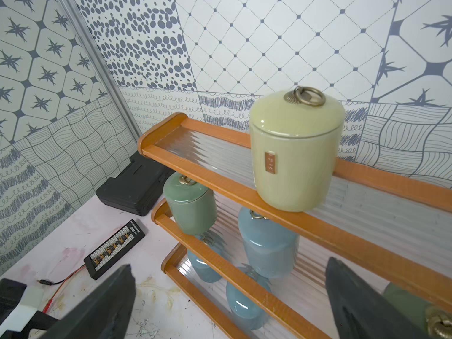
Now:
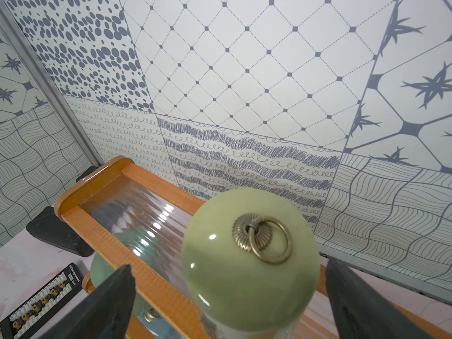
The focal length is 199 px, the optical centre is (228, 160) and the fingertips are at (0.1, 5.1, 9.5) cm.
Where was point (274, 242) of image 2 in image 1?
[313, 99]
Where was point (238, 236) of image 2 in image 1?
[289, 96]
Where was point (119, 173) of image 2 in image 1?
[179, 125]
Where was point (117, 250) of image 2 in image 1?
[189, 165]
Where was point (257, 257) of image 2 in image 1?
[302, 103]
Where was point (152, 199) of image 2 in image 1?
[207, 140]
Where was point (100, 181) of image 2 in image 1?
[166, 129]
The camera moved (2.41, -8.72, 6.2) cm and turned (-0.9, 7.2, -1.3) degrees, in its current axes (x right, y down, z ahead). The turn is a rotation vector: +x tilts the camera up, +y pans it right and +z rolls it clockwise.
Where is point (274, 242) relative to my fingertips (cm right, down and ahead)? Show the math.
Match in image 1: (313, 99)
Lens distortion: small
With the camera's turn undone = (313, 99) rotated by (0.9, -7.2, 1.3) degrees = (286, 100)
Disparity in y = 100 − 242 = -142 px
Pixels from centre = 100 − 160 = -60 px
Depth = (focal length × move down − pixels from centre × move ahead) / disparity = (199 × (-8.72) − (-60) × 6.2) / (-142) = (-1735.28 − (-372)) / (-142) = -1363.28 / (-142) = 9.6 cm
Right of the camera ≈ 2.2 cm
Down from the camera ≈ 3.7 cm
From the fingertips = (right, down, depth) − fingertips = (2.2, 3.7, 9.6) − (0.1, 5.1, 9.5) = (2.1, -1.4, 0.1) cm
Would closing now pinch that exact spot? maybe
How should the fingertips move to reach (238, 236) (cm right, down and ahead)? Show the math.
Match in image 1: (289, 96)
Lens distortion: small, but non-square pixels can throw off triangulation
Depth by eye ≈ 10.8 cm
Right of the camera ≈ 0.5 cm
Down from the camera ≈ 3.9 cm
From the fingertips = (right, down, depth) − fingertips = (0.5, 3.9, 10.8) − (0.1, 5.1, 9.5) = (0.4, -1.2, 1.3) cm
Would closing now pinch that exact spot? no
